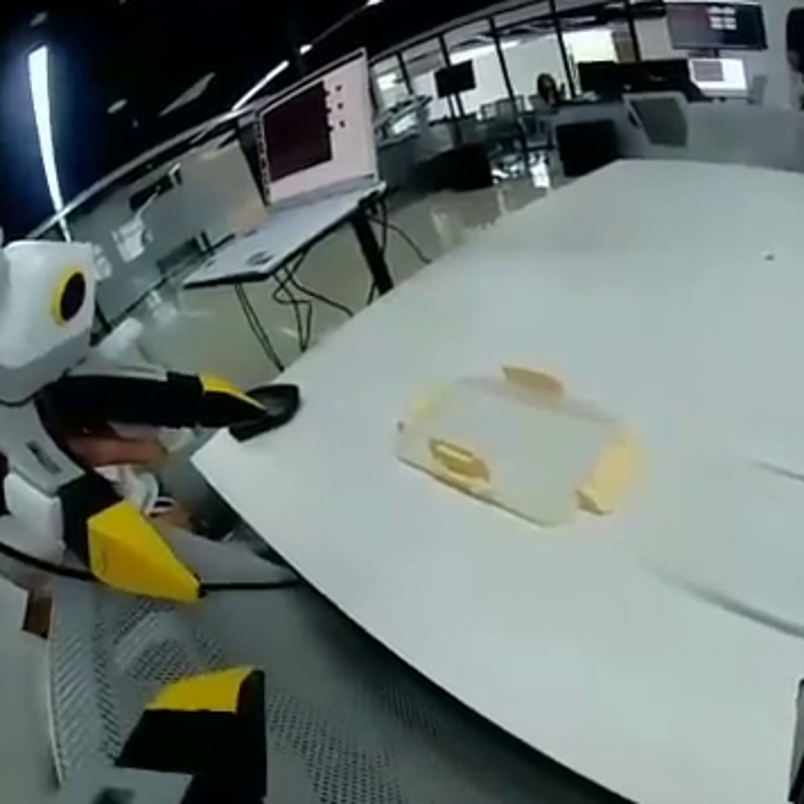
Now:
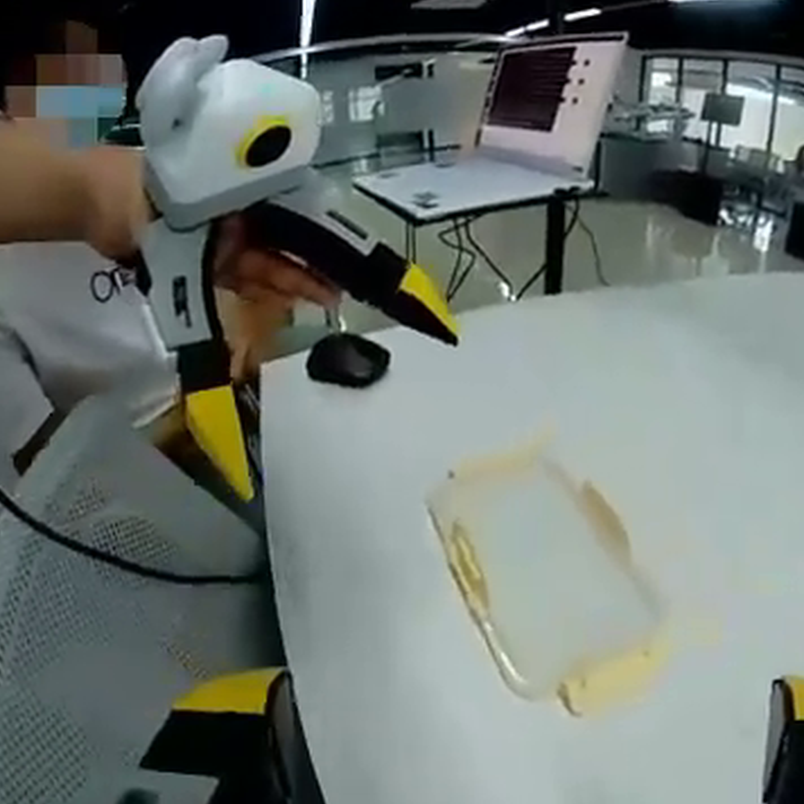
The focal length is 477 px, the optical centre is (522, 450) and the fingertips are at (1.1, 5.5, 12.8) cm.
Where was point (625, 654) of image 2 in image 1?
[608, 450]
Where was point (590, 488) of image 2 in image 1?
[512, 370]
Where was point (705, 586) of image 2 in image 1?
[637, 389]
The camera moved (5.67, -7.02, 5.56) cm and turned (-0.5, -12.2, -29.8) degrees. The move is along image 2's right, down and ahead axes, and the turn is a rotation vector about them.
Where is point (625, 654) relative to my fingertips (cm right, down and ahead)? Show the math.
In image 1: (608, 450)
Lens distortion: too large to triangulate
Depth by eye ≈ 25.7 cm
Right of the camera ≈ 6.1 cm
Down from the camera ≈ 12.0 cm
From the fingertips = (right, down, depth) - fingertips = (6.1, 12.0, 25.7) - (1.1, 5.5, 12.8) = (5.0, 6.5, 12.9) cm
Is that point where the fingertips would close? no
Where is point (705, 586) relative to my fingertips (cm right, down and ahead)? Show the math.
In image 1: (637, 389)
Lens distortion: too large to triangulate
Depth by eye ≈ 29.3 cm
Right of the camera ≈ 12.3 cm
Down from the camera ≈ 9.1 cm
From the fingertips = (right, down, depth) - fingertips = (12.3, 9.1, 29.3) - (1.1, 5.5, 12.8) = (11.2, 3.6, 16.5) cm
Is that point where the fingertips would close? no
